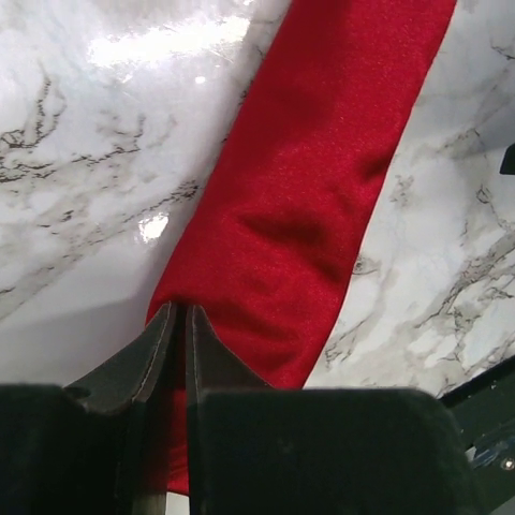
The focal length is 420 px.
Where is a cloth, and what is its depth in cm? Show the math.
Location: (265, 254)
Endpoints: (231, 130), (375, 198)
Span in pixels = √((375 − 231)² + (198 − 130)²) = 159 px
True span ≈ 6.2 cm
Depth = focal length × true span ÷ span in pixels = 420 × 6.2 ÷ 159 = 16.4 cm
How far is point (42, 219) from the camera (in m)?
0.142
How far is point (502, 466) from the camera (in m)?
0.312
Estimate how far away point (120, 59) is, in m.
0.138
